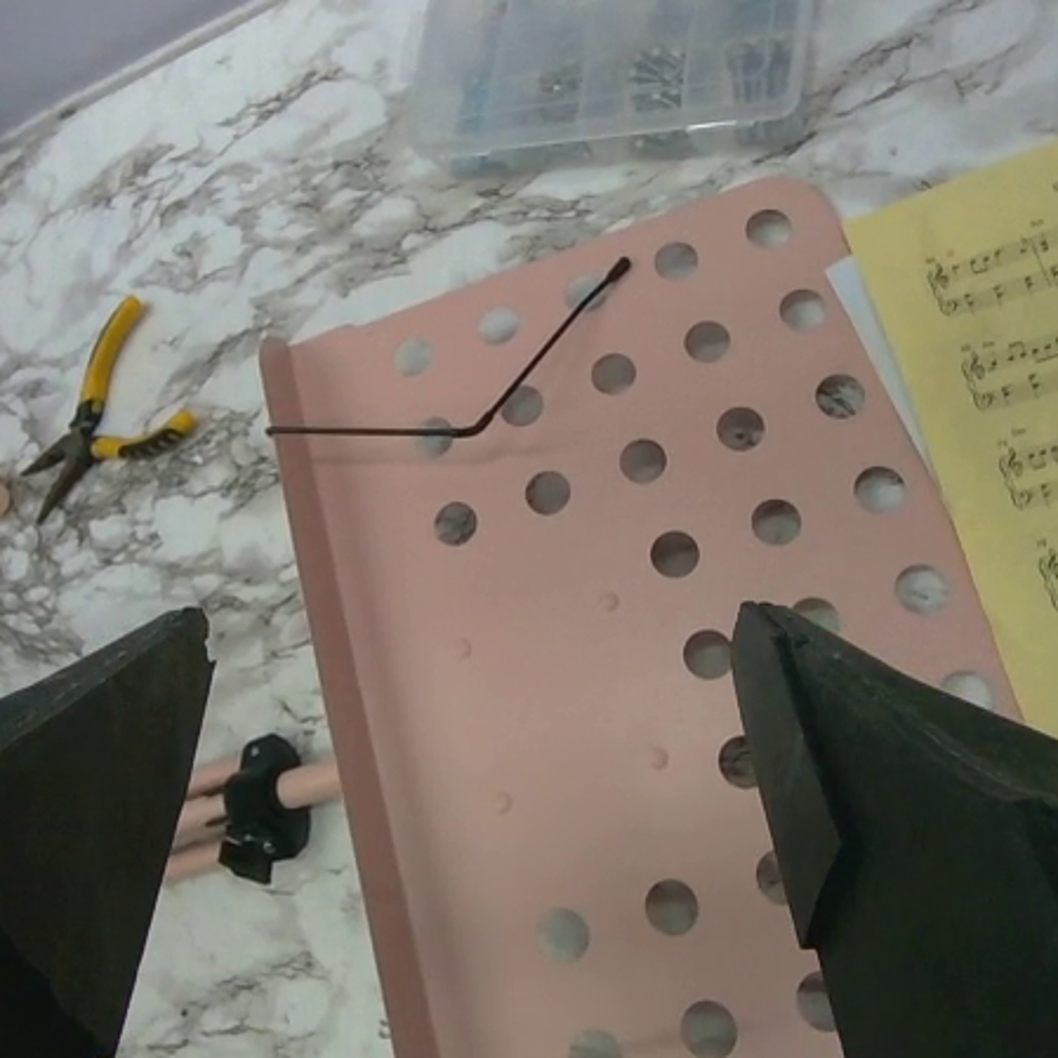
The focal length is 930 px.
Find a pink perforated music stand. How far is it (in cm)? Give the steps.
Pixel: (529, 587)
Opposite edges: (331, 715), (971, 587)
Span in the image = √((971 - 331)² + (715 - 587)²) = 653 px
Physical span ≈ 26.1 cm
Depth = focal length · physical span / span in the image = 930 · 26.1 / 653 = 37.2 cm
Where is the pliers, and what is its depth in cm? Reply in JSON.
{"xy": [76, 451], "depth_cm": 60.7}
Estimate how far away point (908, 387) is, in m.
0.38
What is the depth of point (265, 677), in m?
0.51
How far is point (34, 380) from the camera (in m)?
0.66
